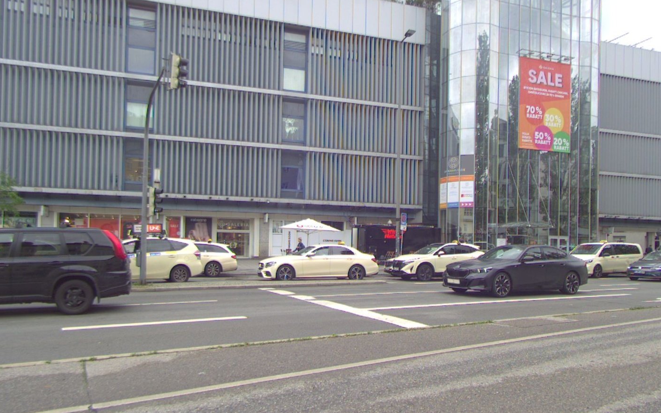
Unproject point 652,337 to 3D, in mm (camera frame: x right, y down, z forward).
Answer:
(4521, 1766, 6484)

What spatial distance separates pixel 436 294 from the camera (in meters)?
12.6

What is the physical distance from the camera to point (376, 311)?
9391 millimetres

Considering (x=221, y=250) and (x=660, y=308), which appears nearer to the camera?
(x=660, y=308)

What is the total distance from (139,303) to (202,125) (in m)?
25.7

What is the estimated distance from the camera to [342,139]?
123ft

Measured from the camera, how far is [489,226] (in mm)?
34949

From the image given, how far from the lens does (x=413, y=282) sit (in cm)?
1630

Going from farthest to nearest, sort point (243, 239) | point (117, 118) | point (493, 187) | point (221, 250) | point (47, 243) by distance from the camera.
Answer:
point (243, 239), point (493, 187), point (117, 118), point (221, 250), point (47, 243)

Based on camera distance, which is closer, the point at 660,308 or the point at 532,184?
the point at 660,308

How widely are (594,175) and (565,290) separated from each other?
28251 mm

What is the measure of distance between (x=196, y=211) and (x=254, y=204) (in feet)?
14.4

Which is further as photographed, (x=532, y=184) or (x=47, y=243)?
(x=532, y=184)

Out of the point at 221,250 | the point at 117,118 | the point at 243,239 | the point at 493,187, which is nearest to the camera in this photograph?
the point at 221,250

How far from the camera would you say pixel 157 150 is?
33050mm

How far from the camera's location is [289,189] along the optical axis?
36.5 meters

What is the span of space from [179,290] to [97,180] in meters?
23.4

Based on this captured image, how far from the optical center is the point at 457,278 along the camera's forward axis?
14.1m

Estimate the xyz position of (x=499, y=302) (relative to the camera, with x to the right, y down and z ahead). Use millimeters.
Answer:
(4022, 2197, 11006)

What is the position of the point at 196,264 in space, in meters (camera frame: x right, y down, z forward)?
(-4.73, 1.97, 16.35)

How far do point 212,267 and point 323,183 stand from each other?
1789cm

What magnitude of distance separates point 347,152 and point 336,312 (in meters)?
28.8

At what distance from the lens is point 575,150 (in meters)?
37.6
